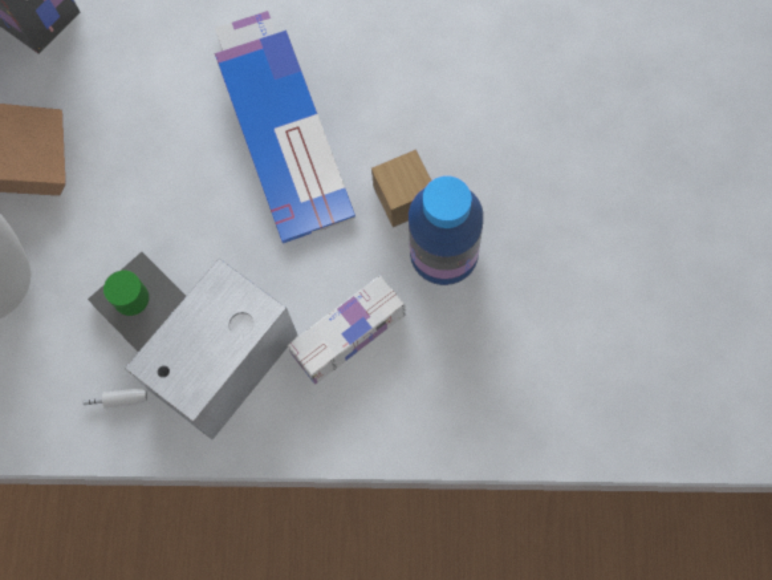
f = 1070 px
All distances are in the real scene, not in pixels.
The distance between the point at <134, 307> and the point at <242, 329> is 0.09 meters.
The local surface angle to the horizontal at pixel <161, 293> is 0°.
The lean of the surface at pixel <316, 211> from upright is 81°.
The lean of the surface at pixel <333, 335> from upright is 90°.
